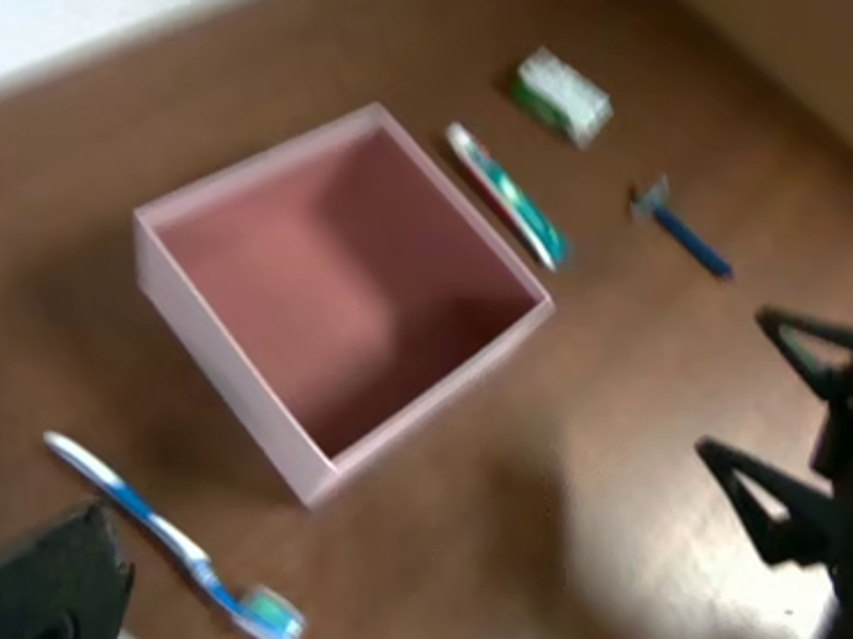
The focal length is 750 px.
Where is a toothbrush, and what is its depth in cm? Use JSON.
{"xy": [527, 221], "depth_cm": 64.2}
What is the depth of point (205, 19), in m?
0.66
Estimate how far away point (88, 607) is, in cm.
8.7
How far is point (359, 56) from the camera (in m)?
0.70
